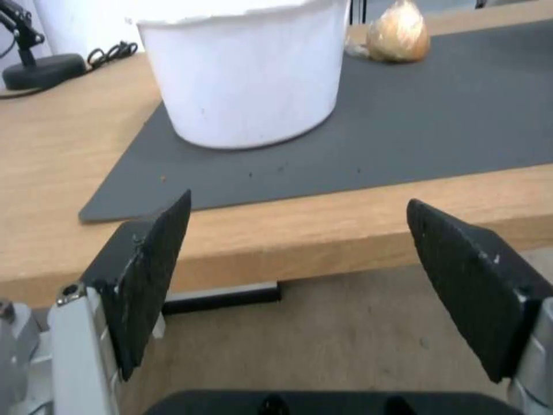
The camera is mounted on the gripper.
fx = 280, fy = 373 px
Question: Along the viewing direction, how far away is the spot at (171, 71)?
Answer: 9.6 inches

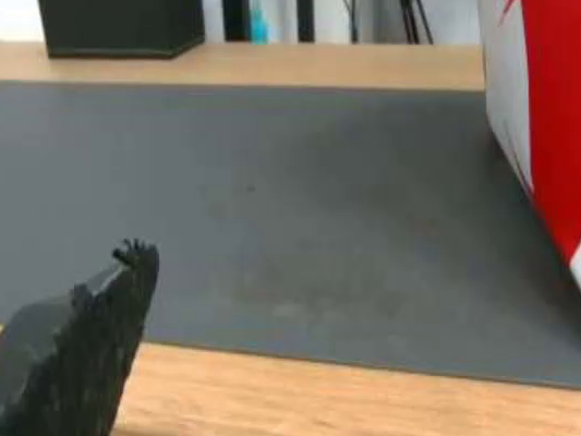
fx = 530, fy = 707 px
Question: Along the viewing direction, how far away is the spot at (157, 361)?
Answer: 10.6 inches

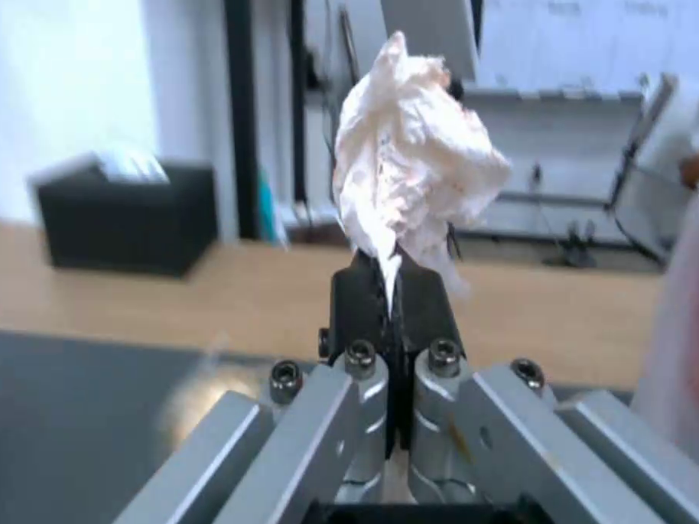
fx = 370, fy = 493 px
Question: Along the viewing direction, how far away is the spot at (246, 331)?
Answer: 16.3 inches

